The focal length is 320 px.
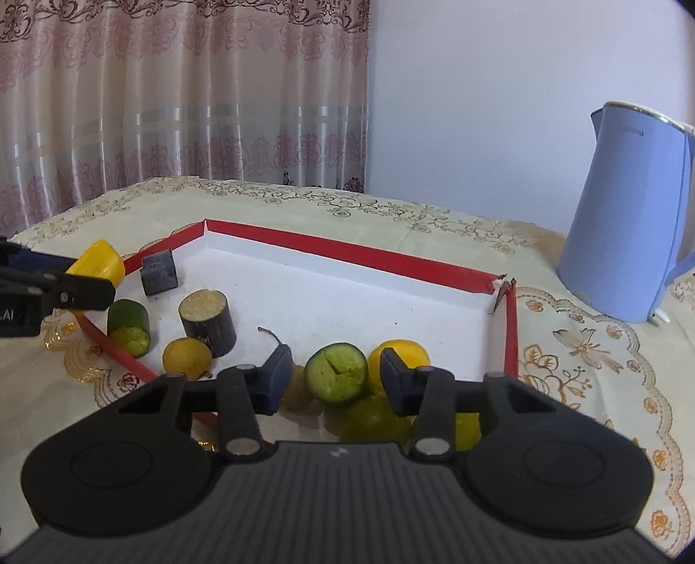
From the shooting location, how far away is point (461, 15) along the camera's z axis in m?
0.761

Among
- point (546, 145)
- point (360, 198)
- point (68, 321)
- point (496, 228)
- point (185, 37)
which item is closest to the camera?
point (68, 321)

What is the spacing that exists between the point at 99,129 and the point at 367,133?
996mm

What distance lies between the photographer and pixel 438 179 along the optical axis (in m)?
1.084

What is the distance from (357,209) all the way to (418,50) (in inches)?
34.37

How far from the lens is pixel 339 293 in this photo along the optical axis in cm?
28.0

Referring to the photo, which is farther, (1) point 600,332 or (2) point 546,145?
(2) point 546,145

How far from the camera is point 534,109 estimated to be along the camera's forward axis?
2.447 ft

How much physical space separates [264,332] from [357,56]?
49.34 inches

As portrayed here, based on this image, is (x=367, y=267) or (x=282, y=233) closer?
(x=367, y=267)

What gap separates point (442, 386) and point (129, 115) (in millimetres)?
1034

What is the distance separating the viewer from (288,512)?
0.131 feet

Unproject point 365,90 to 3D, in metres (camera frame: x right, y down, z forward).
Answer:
(0.114, -0.742, 1.145)

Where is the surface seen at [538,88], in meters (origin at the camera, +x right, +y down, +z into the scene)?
(0.600, -0.558, 0.705)

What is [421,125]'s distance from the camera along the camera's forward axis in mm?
1052

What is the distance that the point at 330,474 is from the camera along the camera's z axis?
0.163 feet

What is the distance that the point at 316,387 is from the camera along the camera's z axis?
0.440 feet

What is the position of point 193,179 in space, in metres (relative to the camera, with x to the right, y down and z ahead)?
(-0.345, -0.230, 0.700)

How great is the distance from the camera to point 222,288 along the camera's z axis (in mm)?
281

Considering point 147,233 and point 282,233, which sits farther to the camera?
point 147,233

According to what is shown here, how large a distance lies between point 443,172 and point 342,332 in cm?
99.3

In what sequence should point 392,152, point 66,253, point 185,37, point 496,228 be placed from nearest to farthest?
point 66,253 → point 496,228 → point 185,37 → point 392,152

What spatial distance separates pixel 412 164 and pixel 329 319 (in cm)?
104.0
